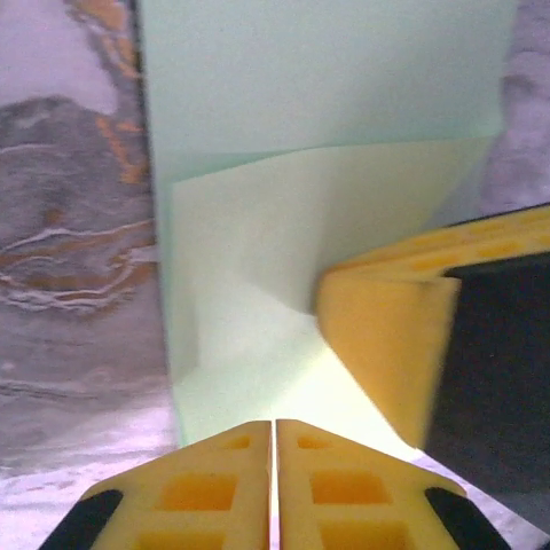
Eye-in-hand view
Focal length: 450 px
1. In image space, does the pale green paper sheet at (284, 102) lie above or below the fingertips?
above
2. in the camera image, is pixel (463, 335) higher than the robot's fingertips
yes
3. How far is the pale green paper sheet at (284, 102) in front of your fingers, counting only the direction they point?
1.0 inches
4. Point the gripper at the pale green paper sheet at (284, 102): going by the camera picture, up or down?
up
